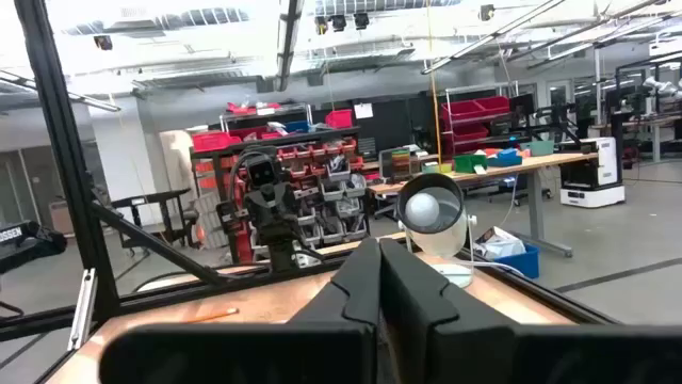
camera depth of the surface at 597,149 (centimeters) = 348.4
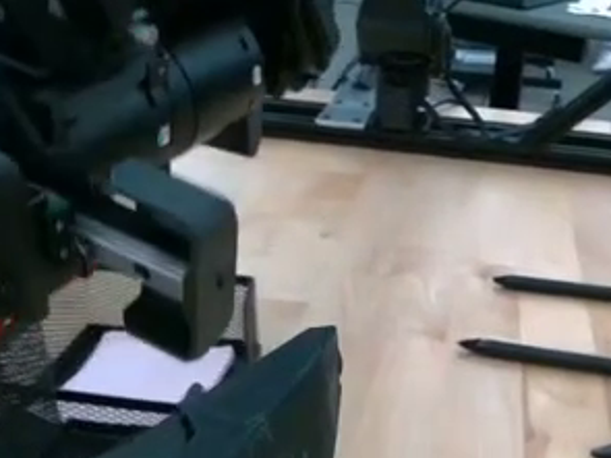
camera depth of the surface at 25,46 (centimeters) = 19.2
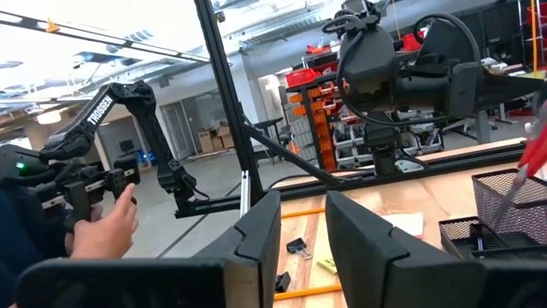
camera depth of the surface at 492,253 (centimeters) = 33.2
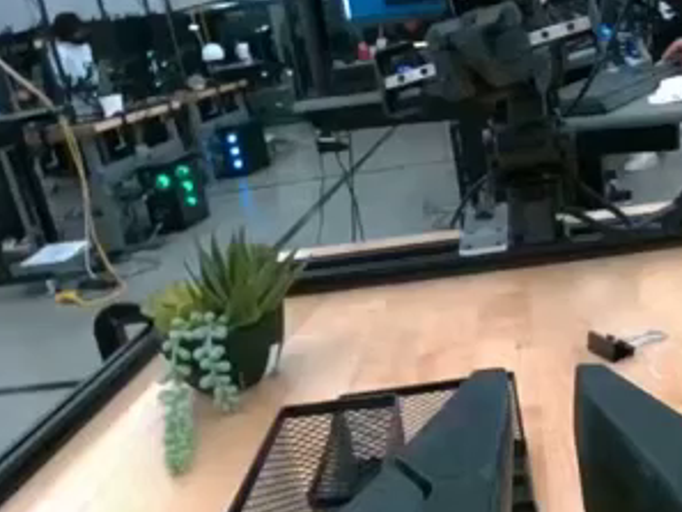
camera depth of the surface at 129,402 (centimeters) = 62.9
